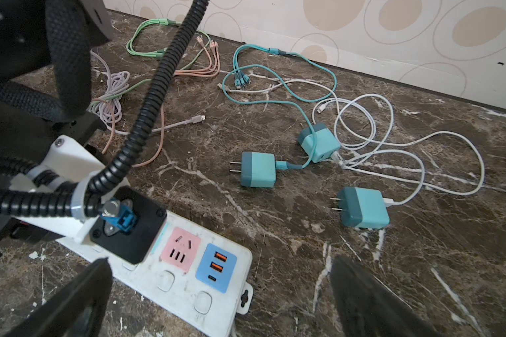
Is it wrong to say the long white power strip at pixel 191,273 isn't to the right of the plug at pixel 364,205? no
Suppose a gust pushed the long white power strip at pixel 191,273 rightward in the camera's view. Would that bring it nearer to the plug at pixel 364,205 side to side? yes
